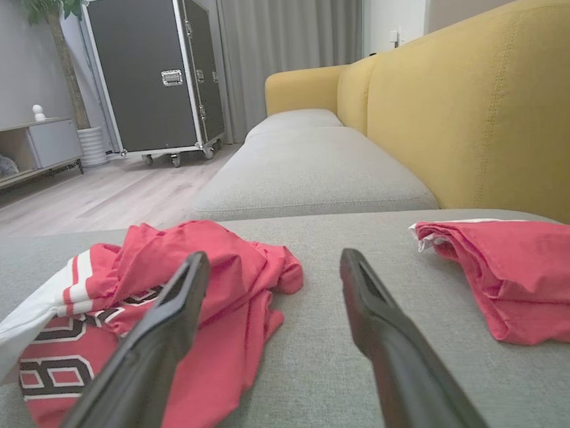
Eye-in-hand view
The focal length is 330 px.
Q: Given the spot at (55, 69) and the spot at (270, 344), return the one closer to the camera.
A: the spot at (270, 344)
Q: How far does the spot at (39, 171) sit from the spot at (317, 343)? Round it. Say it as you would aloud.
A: two hundred ninety centimetres
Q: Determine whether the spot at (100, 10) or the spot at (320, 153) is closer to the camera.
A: the spot at (320, 153)
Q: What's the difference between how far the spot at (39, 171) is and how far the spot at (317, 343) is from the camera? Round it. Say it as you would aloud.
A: two hundred fifteen centimetres
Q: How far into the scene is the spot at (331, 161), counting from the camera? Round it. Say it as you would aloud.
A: ninety-one centimetres
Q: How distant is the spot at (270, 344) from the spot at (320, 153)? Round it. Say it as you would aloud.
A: eighty-one centimetres
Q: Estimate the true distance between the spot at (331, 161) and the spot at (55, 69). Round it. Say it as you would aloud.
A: three hundred forty-one centimetres
